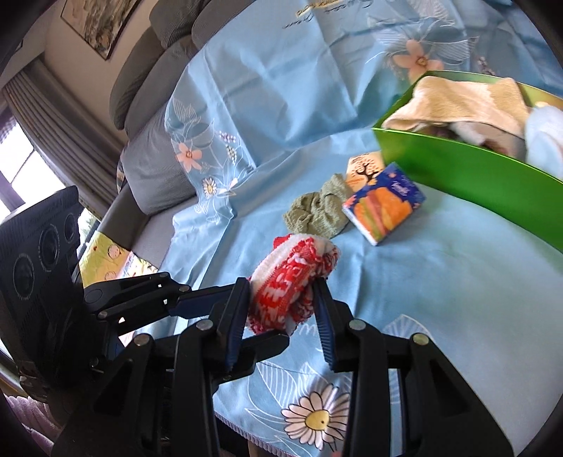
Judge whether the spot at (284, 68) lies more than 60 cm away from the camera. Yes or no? no
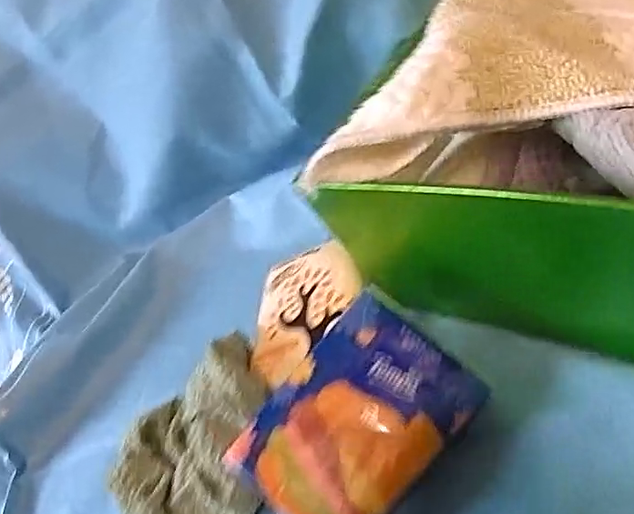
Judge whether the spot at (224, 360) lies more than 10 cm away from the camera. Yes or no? yes
